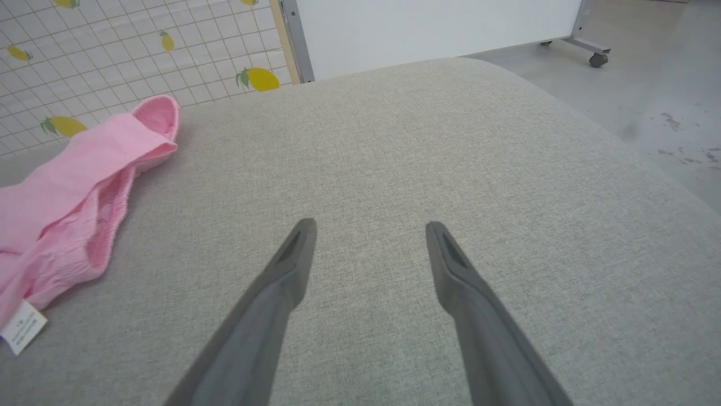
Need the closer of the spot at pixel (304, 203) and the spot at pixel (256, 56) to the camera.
spot at pixel (304, 203)
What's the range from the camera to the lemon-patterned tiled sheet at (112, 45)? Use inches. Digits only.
26.6
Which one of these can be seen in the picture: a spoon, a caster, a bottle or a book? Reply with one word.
Caster
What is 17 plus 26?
17 plus 26 is 43.
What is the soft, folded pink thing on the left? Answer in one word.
Cloth
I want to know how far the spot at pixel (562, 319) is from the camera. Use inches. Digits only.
5.7
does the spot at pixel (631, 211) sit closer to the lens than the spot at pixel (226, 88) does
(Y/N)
Y
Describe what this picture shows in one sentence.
Two dark gripper fingers point out over a mostly bare grey surface, with folded pink fabric on the left and a white panel and a lemon-patterned backdrop behind.
